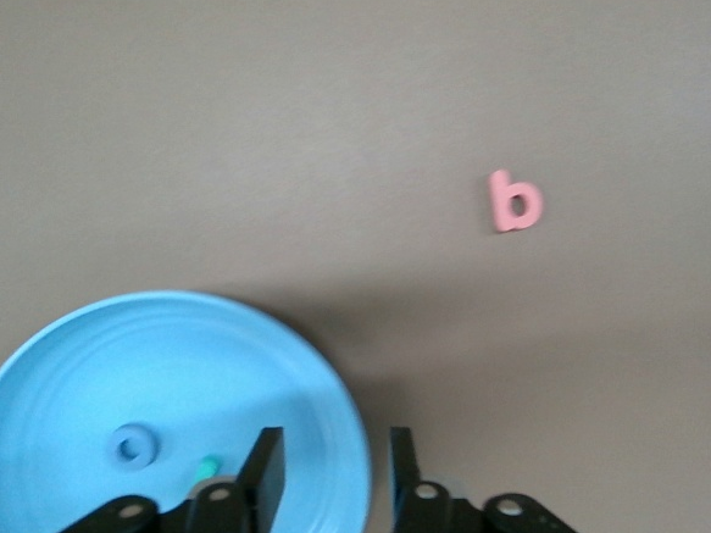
> Compute the norm of the vector from the blue plate @ (166, 367) to the spot at pixel (198, 157). Report lengths in millimeters. Just the number.
111
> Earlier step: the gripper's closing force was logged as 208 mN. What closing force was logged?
The logged closing force was 208 mN.
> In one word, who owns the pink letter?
Unknown
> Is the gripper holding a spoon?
No, it isn't.
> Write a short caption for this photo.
A robot gripper hovers near a blue plate and a pink letter on a plain surface.
